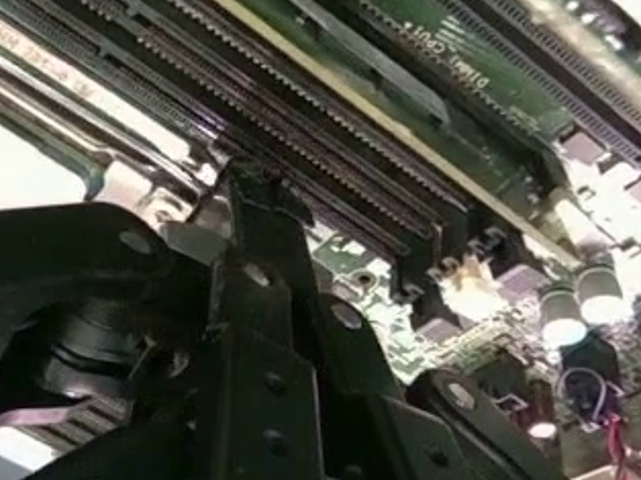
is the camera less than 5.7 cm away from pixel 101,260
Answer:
no
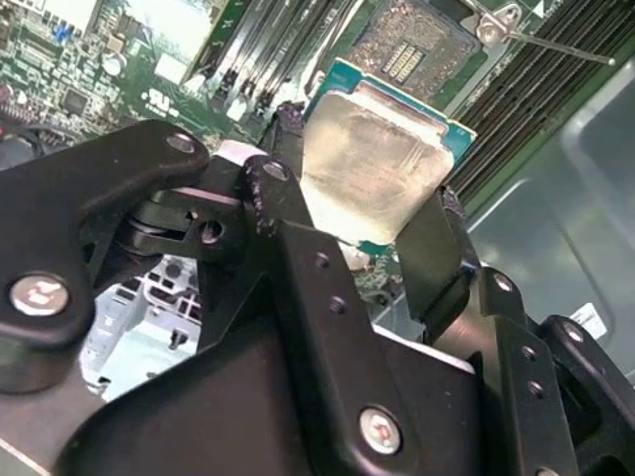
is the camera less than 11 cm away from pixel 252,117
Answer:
no
